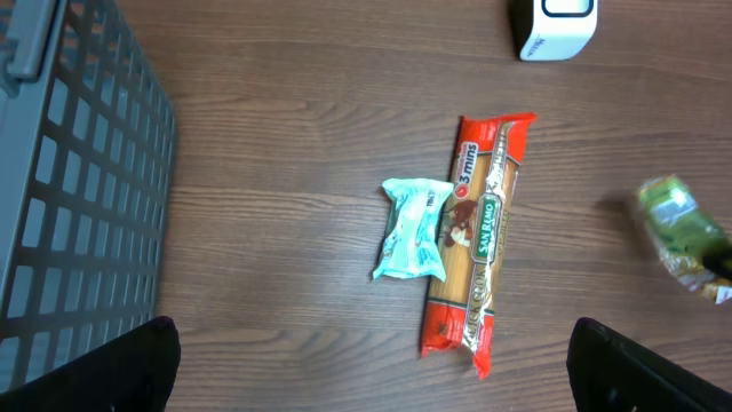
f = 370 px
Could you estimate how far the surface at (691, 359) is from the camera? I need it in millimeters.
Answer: Roughly 454 mm.
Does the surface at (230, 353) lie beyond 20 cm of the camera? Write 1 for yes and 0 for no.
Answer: 1
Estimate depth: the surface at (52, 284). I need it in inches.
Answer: 9 in.
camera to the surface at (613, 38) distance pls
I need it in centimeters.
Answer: The surface at (613, 38) sits about 55 cm away.
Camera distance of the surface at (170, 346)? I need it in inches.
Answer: It's 4 in away.
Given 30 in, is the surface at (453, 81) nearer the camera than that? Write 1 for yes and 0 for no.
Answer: 1
